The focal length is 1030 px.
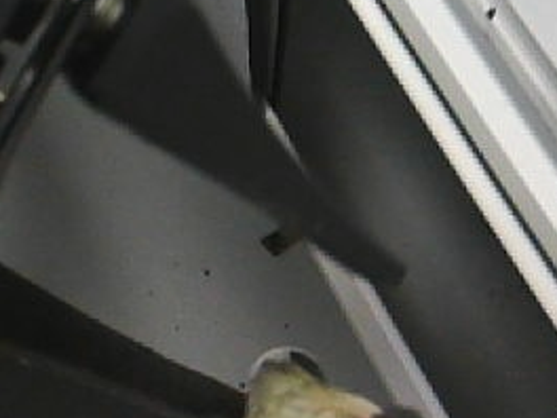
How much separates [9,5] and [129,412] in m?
0.07

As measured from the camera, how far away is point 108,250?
1.17 m

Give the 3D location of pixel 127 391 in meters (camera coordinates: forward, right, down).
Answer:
(0.170, -0.025, 0.030)

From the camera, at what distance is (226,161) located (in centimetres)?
16.5

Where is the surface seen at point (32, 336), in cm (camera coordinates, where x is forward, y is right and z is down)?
(16.7, -3.9, 2.0)

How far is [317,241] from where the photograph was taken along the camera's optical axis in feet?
0.58

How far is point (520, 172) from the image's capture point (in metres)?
0.36

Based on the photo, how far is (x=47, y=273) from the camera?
1.16m

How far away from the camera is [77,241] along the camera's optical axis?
1171 mm

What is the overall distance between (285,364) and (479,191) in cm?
26.8

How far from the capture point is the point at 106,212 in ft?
3.89

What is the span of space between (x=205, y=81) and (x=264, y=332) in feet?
3.22

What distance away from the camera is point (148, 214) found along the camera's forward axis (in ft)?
3.90

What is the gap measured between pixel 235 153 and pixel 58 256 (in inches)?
40.48

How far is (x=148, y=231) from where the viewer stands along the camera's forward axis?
1179mm

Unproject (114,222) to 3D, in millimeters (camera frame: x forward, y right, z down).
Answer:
(1182, -186, 16)

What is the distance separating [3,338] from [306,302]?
989 mm

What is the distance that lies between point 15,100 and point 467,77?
0.805 ft
